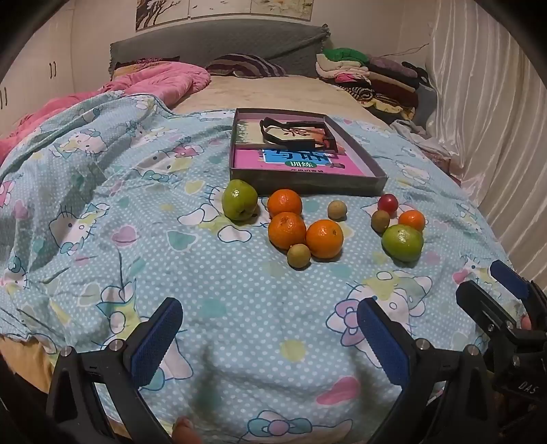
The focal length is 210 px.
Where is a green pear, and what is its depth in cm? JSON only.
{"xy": [239, 200], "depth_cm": 21.6}
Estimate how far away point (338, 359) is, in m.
0.136
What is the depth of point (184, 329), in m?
0.138
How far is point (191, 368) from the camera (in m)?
0.122
